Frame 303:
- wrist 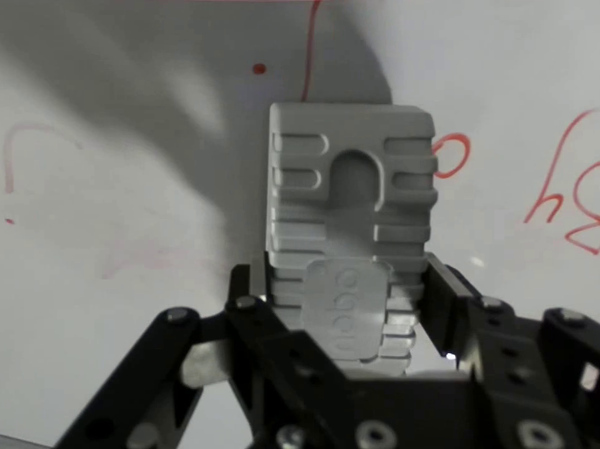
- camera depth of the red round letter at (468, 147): 0.206 m
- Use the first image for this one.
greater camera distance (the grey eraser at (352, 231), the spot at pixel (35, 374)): The spot at pixel (35, 374)
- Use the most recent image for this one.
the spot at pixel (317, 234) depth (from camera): 0.148 m
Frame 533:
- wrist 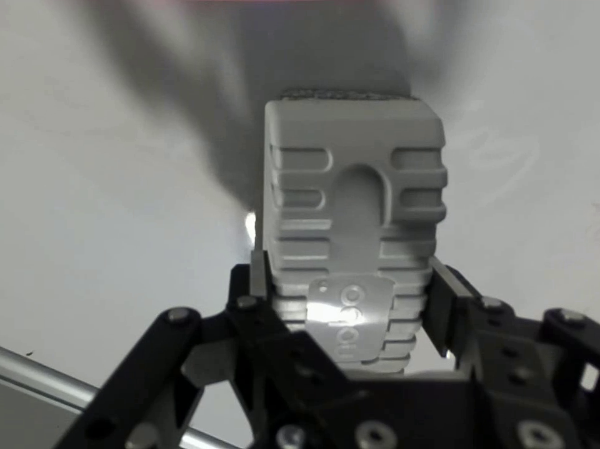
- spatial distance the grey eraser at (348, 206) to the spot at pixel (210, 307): 0.121 m
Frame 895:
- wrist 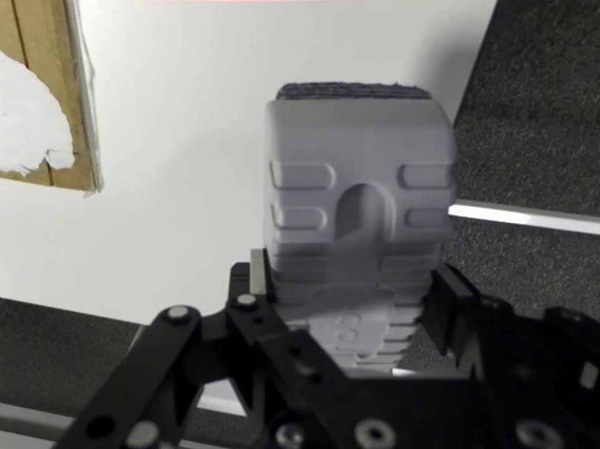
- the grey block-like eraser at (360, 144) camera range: 0.127 m
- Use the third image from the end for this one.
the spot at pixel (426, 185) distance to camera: 0.149 m
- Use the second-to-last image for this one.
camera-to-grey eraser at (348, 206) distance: 0.138 m
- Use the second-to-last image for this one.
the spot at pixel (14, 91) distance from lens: 0.150 m
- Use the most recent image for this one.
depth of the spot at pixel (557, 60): 0.890 m
